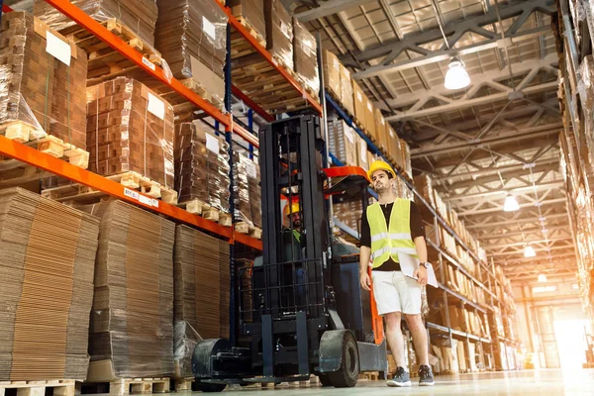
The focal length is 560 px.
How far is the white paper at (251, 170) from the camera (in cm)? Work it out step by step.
Edges: (251, 160), (251, 177)
Actual size ≈ 21.2 cm
Apparent size = 177 − 160 = 17 px
Distance from the camera = focal length × actual size / apparent size = 560 × 21.2 / 17 = 698.4 cm
